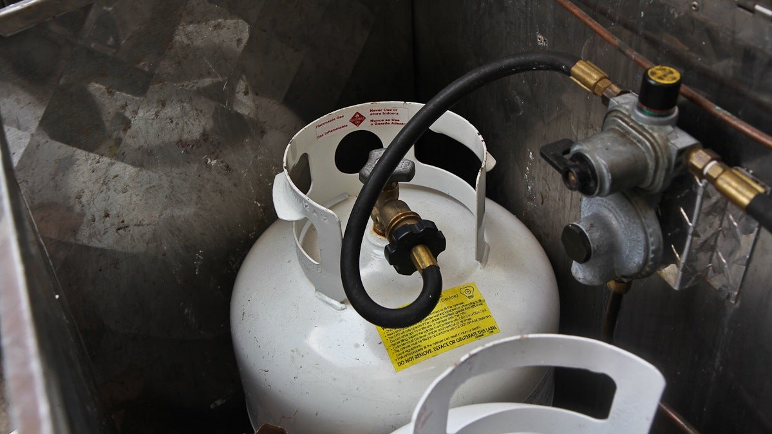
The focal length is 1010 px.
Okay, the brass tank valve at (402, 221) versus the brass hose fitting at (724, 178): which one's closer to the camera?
the brass hose fitting
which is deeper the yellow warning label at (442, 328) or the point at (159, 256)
the point at (159, 256)
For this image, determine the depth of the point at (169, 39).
1.001 m
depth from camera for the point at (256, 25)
1.064 m
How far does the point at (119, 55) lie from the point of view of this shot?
0.970 m
